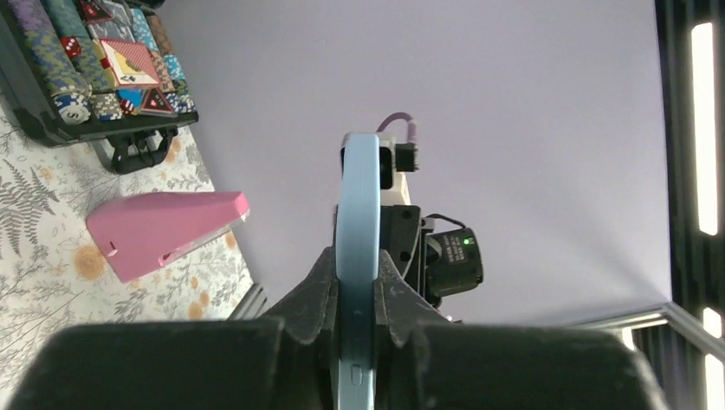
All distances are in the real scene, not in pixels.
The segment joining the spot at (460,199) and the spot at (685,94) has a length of 231 centimeters.
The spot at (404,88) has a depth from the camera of 77 centimeters.
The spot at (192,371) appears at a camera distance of 3 centimeters.
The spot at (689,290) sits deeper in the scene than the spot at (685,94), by 36 centimeters.
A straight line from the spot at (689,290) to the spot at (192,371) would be 347 centimeters long.
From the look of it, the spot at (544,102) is 75 centimeters from the camera.
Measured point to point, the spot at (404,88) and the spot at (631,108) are 45 centimeters apart.
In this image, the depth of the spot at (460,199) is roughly 82 centimeters.
